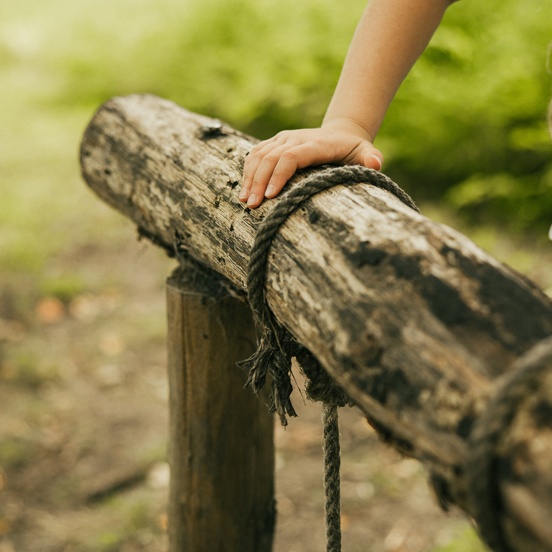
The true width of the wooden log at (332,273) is 0.148 metres.
